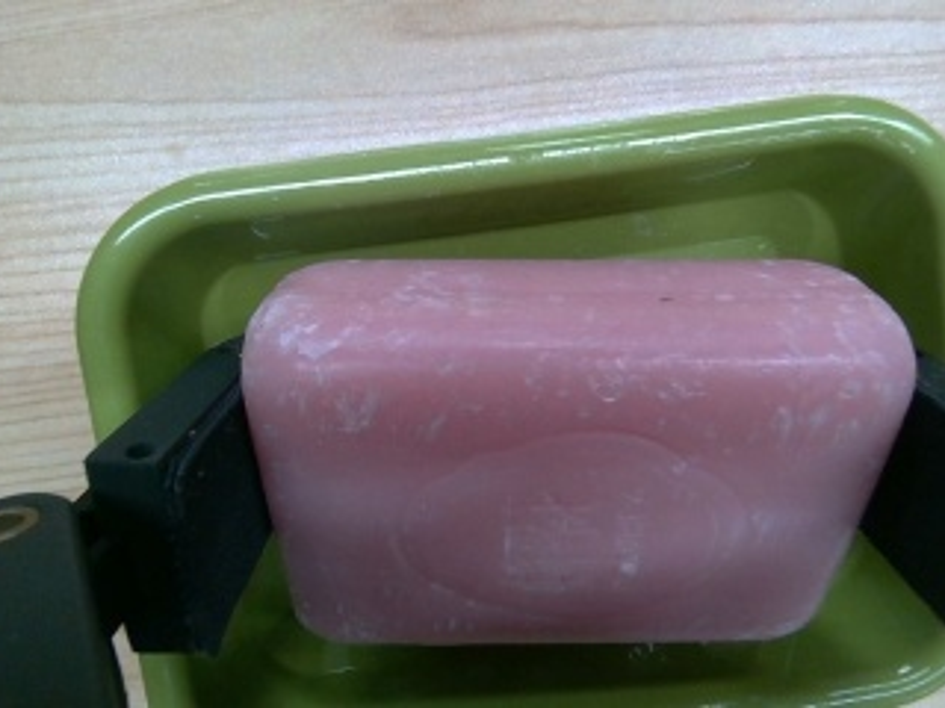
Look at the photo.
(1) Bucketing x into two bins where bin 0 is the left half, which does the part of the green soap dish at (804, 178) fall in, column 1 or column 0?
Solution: column 1
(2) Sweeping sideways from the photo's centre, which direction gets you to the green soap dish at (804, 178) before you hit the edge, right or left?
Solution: right
